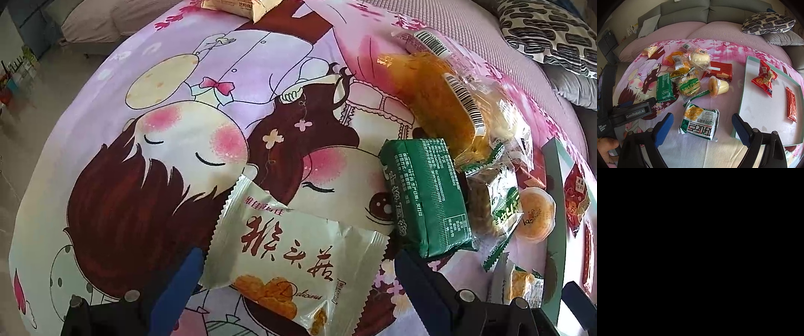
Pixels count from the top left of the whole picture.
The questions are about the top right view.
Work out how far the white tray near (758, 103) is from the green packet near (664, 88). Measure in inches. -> 9.0
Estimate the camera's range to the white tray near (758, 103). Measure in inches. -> 6.0
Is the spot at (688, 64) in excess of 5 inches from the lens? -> yes
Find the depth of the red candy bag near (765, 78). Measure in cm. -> 14.4
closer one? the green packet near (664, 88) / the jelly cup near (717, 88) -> jelly cup
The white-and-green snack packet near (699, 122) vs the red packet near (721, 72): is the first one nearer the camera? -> yes
